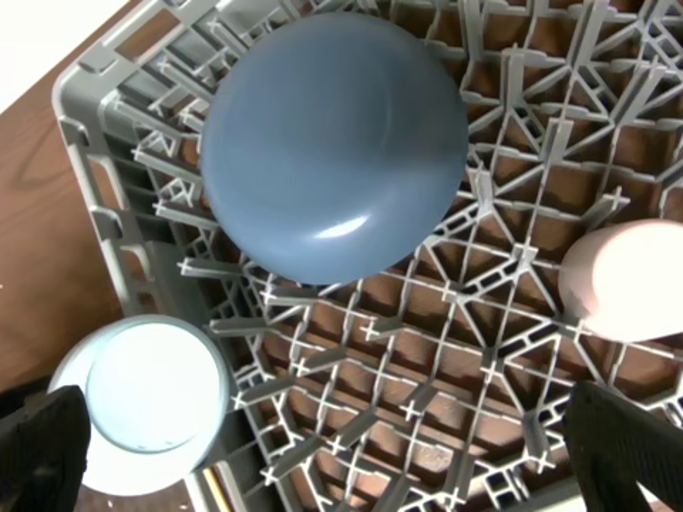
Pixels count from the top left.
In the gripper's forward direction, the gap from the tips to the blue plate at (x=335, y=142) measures twenty-two centimetres.
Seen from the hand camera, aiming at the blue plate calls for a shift up.
